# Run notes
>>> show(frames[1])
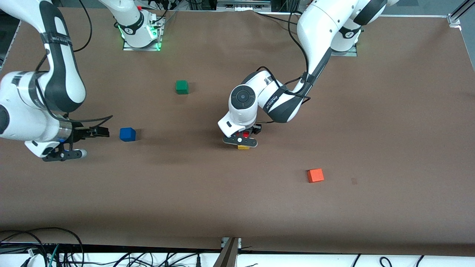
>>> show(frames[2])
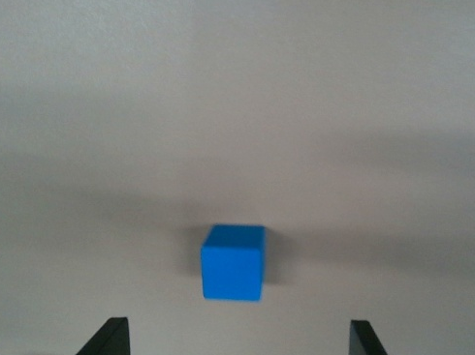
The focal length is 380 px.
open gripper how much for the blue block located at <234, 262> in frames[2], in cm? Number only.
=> 5.1
